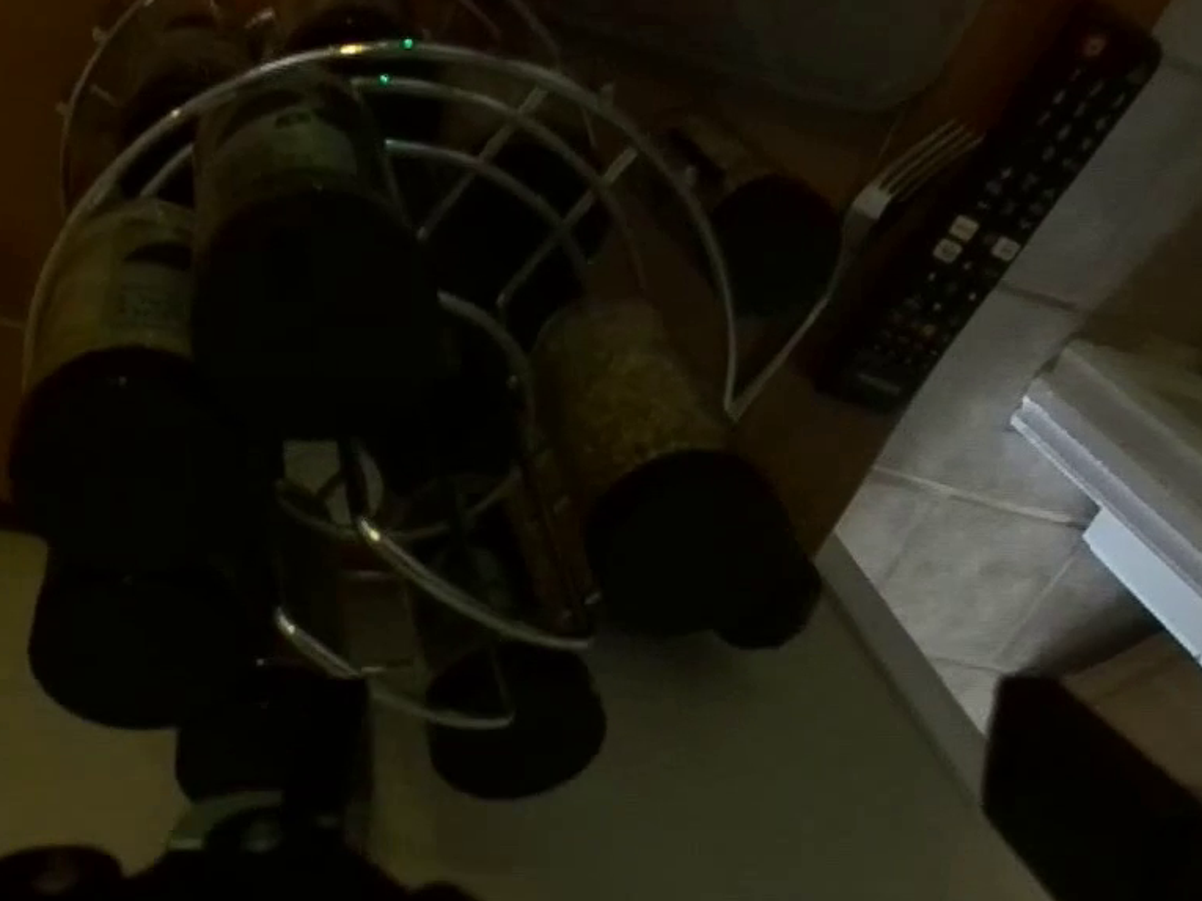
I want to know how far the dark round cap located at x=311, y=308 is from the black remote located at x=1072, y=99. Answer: ~36.3cm
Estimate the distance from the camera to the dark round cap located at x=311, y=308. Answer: ~20.4cm
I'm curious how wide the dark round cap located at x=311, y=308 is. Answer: ~4.4cm
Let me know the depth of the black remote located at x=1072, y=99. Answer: ~43.0cm
